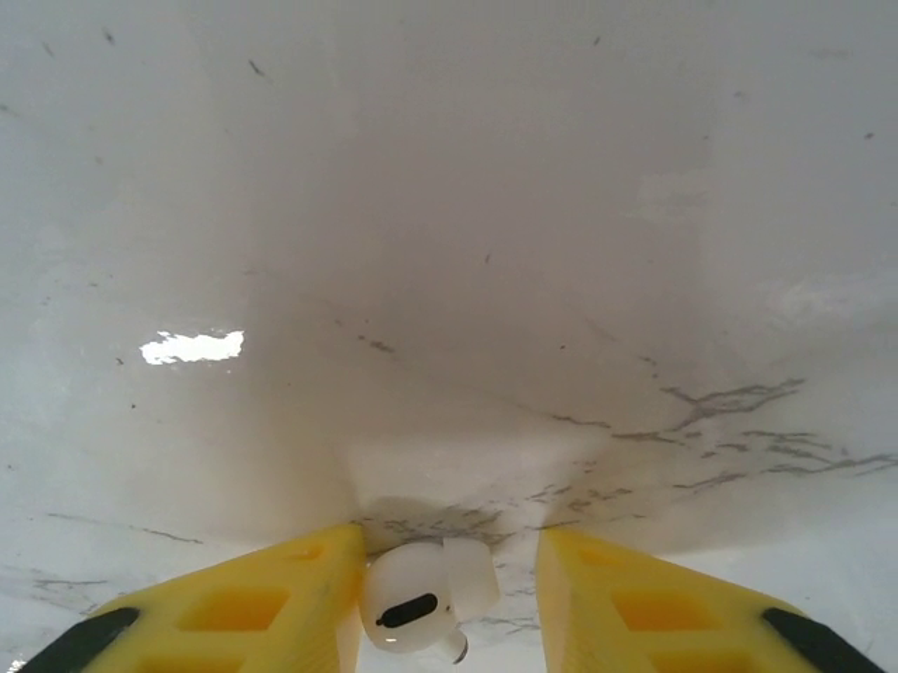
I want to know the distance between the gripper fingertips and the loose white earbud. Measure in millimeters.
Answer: 12 mm.
